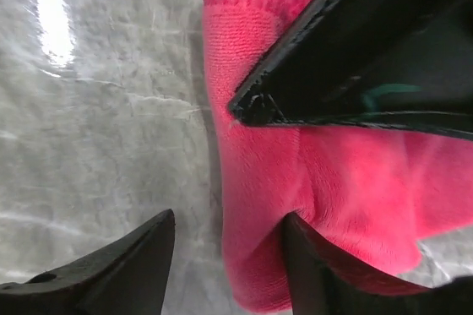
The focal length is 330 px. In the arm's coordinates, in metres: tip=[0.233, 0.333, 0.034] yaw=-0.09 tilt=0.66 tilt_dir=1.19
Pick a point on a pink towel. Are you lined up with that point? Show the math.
Pink towel: pixel (377, 190)
Where the gripper would land, going straight down: (227, 219)
Error right in the picture ≈ 0.071 m
Error up in the picture ≈ 0.010 m
Picture right, in the arm's axes = (cos(yaw), sin(yaw)) = (cos(-0.09), sin(-0.09)) = (0.996, -0.090)
Picture up, in the arm's axes = (-sin(yaw), cos(yaw)) = (0.090, 0.996)
Move = error right × picture right + error up × picture up = 0.071 × (0.996, -0.090) + 0.010 × (0.090, 0.996) = (0.072, 0.004) m
Target = tip + move = (0.233, 0.333) + (0.072, 0.004) = (0.305, 0.337) m
Distance to move = √(0.072² + 0.004²) = 0.072 m
Lined up (within 0.02 m)? 0.072 ≥ 0.02, so no
